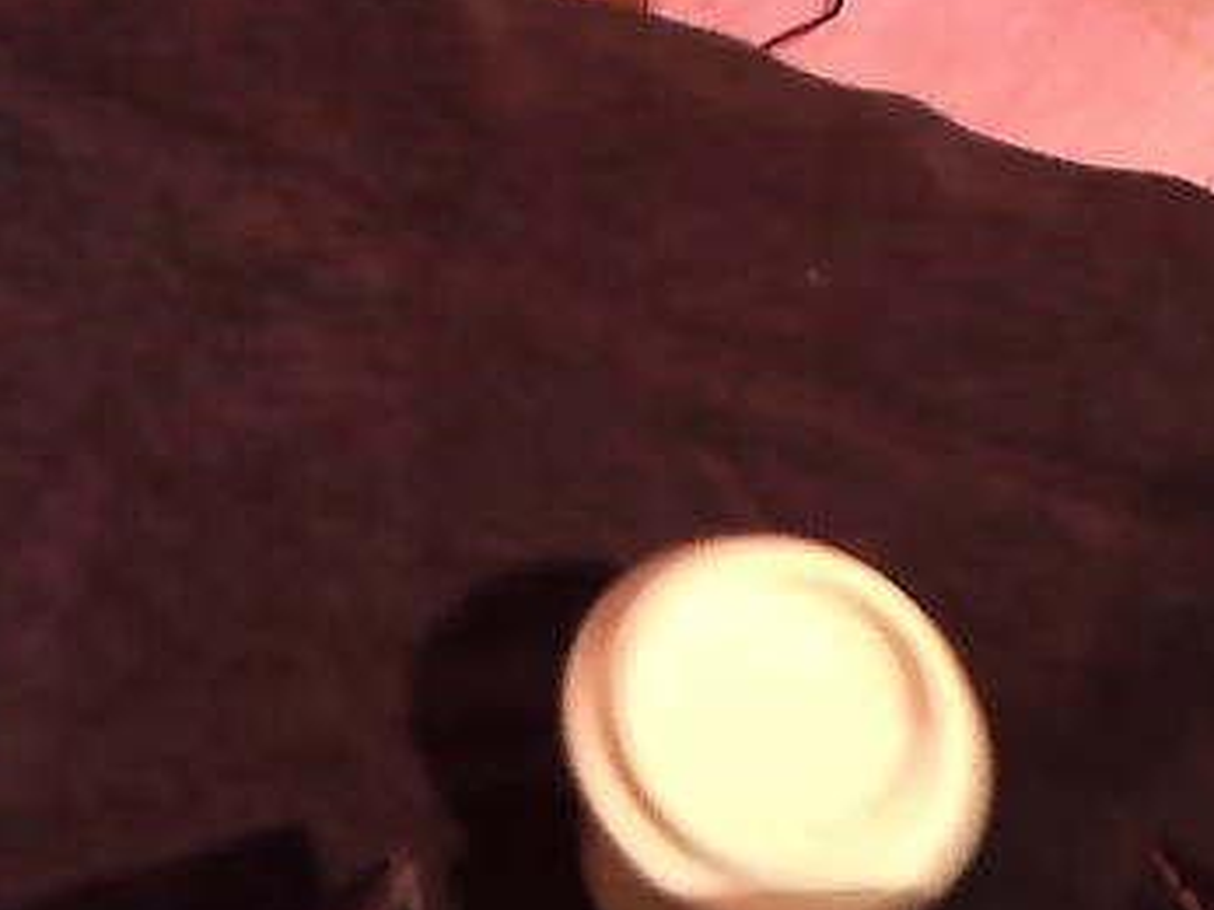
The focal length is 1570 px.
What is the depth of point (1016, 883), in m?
0.166
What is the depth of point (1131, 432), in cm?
20.3
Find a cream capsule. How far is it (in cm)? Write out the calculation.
Pixel: (778, 747)
Opposite edges: (573, 788), (977, 700)
Apparent size = √((977 − 573)² + (788 − 700)²) = 413 px
True size ≈ 3.6 cm
Distance from the camera = focal length × true size ÷ apparent size = 1570 × 3.6 ÷ 413 = 13.7 cm
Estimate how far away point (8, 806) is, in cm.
15.4
